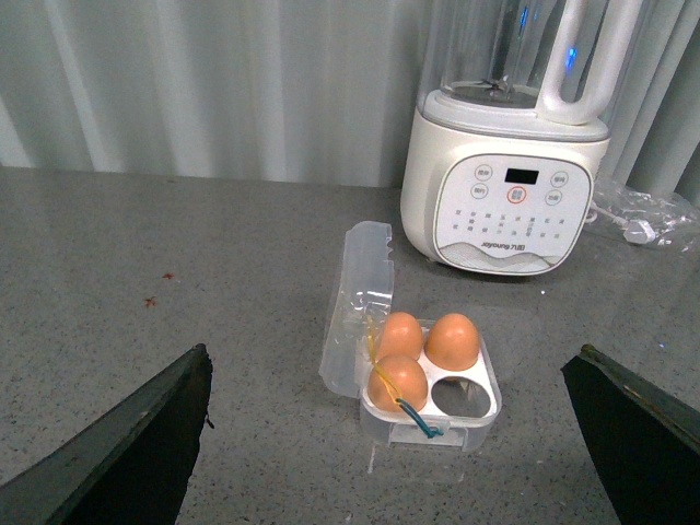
What distance separates the box near <481, 413> from the camera? Roughly is fine.
Around 300 mm.
With respect to the gripper, is the box near <481, 413> located on the left or on the right?
For the box near <481, 413>, it's right.
Tell me whether the hand should shift up or down, as the wrist camera sees it, to point at the box near <481, 413>.
Down, in its own frame.
